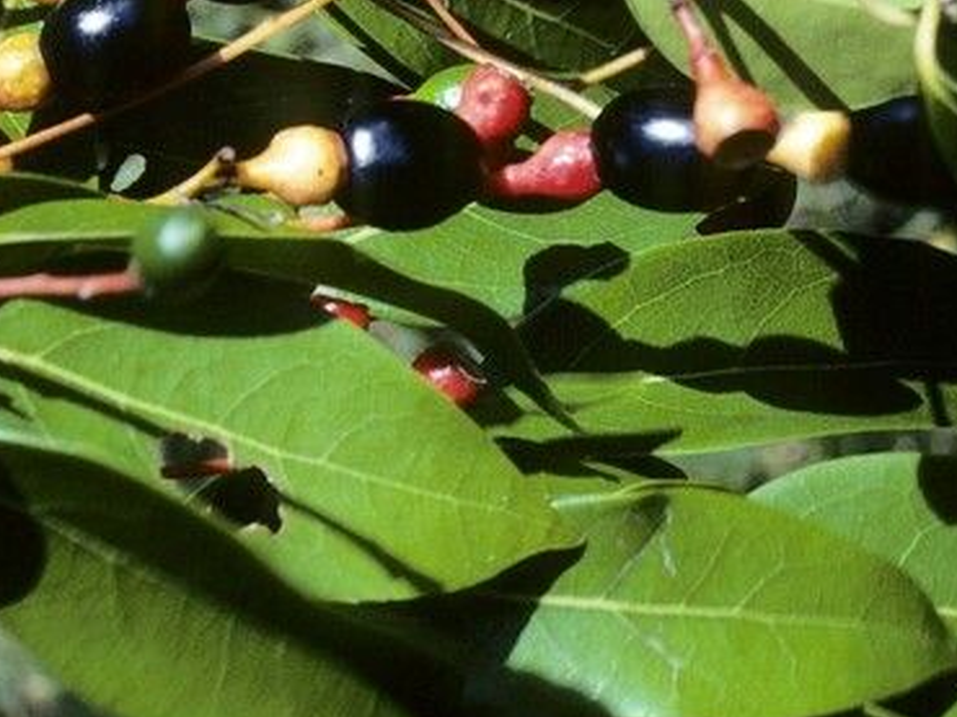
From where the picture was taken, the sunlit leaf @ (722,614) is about 245mm away.
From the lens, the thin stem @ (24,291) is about 236mm away.
